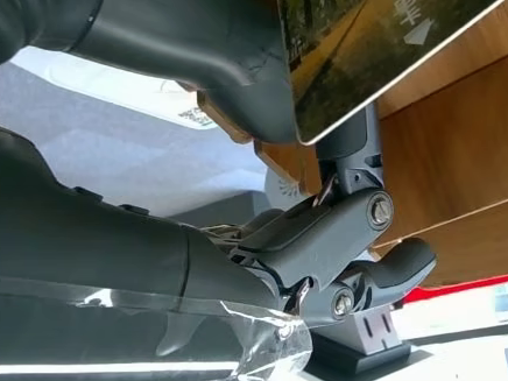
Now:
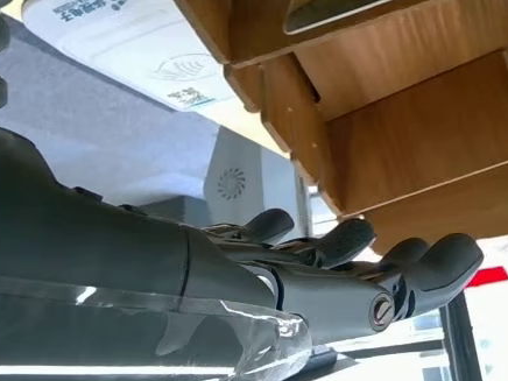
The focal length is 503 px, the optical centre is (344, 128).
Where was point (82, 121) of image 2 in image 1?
[148, 127]
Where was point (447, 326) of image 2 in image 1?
out of view
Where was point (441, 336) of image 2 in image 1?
out of view
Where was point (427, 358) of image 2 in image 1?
[506, 341]
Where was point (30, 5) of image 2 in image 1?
hidden
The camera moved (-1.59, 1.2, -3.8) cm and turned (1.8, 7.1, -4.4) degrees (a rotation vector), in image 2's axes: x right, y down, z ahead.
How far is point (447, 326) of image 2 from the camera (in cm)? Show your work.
Match in image 1: out of view, so can't triangulate
Depth ≈ 319.8 cm
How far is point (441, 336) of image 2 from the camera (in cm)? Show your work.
Match in image 1: out of view, so can't triangulate
Depth ≈ 320.8 cm
